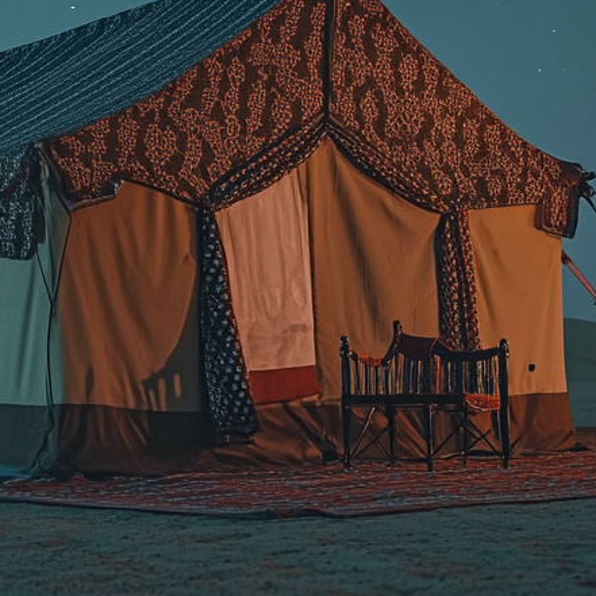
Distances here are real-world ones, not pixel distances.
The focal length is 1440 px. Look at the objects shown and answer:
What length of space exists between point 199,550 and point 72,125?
4.06 m

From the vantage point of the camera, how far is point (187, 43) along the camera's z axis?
9.23m

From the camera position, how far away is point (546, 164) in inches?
405

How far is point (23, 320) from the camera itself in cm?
799

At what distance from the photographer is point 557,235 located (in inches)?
410

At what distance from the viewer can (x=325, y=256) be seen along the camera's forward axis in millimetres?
9094

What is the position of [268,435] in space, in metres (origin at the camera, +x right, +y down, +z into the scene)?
(-0.18, 0.82, 8.65)

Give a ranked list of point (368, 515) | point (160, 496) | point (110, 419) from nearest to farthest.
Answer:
point (368, 515) < point (160, 496) < point (110, 419)

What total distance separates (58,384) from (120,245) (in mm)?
876

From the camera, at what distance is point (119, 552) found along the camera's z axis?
452 cm

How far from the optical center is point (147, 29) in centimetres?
1005

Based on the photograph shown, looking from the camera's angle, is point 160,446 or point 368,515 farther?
point 160,446

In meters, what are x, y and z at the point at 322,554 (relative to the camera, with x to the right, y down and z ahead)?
(0.07, 0.77, 4.44)

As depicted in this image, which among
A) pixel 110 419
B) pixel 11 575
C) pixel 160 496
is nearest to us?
pixel 11 575

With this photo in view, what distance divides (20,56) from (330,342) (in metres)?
4.00

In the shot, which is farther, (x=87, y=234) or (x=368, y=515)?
(x=87, y=234)

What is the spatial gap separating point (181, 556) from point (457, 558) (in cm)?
83

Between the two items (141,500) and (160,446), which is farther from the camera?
(160,446)

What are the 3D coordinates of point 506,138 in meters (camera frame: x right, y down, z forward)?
(1.46, -1.12, 10.11)

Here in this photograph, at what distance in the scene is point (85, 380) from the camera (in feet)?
25.6

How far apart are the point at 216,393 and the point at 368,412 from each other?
4.43 feet

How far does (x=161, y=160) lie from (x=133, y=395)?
4.43 feet

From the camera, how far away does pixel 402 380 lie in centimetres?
906
